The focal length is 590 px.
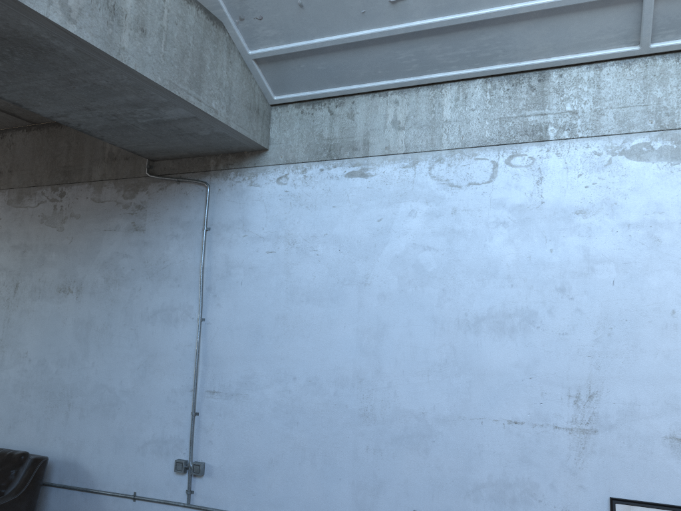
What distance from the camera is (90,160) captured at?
16.9 feet

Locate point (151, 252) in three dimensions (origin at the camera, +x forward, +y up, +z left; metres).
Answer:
(4.76, 0.02, 1.52)

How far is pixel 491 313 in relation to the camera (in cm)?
367

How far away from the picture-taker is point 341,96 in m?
4.28

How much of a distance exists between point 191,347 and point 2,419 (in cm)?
207

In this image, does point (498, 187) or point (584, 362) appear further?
point (498, 187)

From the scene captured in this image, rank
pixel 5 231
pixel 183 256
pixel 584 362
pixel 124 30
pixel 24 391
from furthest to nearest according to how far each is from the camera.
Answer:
1. pixel 5 231
2. pixel 24 391
3. pixel 183 256
4. pixel 584 362
5. pixel 124 30

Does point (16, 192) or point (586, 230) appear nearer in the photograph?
point (586, 230)

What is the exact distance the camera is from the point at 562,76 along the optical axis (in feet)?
12.1

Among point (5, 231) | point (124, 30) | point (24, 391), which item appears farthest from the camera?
point (5, 231)

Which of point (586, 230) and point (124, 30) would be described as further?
point (586, 230)

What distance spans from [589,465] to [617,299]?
957 millimetres

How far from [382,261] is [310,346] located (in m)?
0.78

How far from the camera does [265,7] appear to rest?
149 inches

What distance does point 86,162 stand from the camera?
204 inches

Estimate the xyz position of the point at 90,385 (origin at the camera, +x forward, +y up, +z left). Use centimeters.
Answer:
(483, -106, 205)

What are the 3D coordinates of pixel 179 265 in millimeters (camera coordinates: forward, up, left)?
(4639, -76, 1263)

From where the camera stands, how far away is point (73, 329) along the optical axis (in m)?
4.98

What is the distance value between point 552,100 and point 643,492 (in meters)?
2.34

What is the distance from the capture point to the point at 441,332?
3.78 m

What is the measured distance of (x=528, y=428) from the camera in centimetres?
350

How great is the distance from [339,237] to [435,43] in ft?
4.66

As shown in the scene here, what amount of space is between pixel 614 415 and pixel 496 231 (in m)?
1.26
